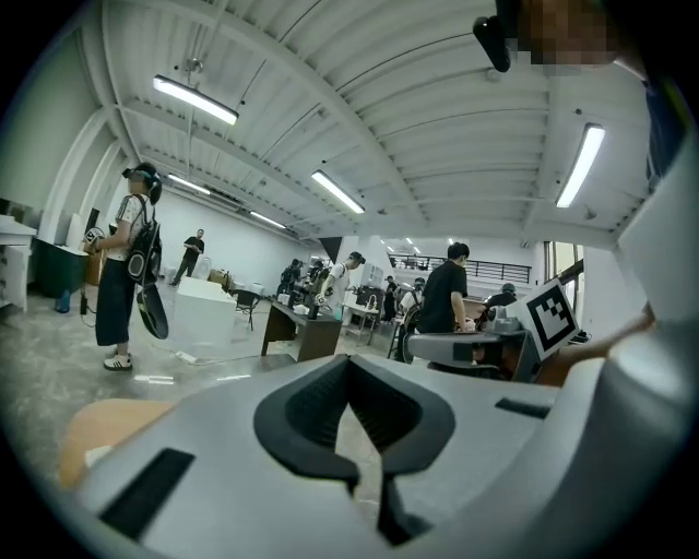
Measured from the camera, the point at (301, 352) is 54 inches away.
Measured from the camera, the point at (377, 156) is 66 inches away.
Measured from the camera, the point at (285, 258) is 219 inches away.
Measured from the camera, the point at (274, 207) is 169 inches away.
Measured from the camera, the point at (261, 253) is 198 inches away.
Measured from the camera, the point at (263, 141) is 74 inches away.
